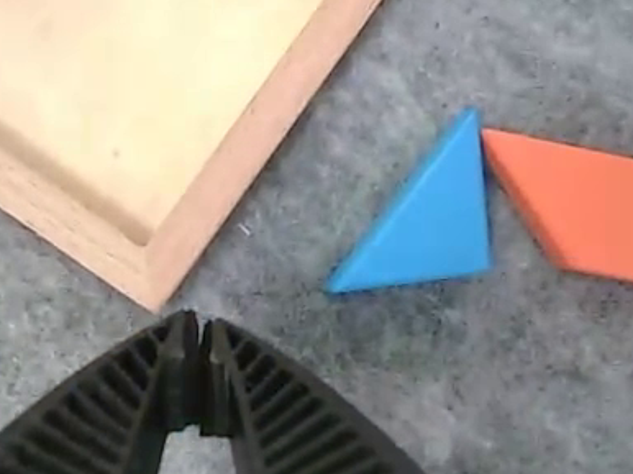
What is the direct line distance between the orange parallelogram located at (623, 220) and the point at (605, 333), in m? 0.026
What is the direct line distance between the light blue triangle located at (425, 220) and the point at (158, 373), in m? 0.071
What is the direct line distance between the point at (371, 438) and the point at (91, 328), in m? 0.078
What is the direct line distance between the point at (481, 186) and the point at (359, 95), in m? 0.032
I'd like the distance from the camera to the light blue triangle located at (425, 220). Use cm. 15.9
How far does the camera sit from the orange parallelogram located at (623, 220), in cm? 16.5
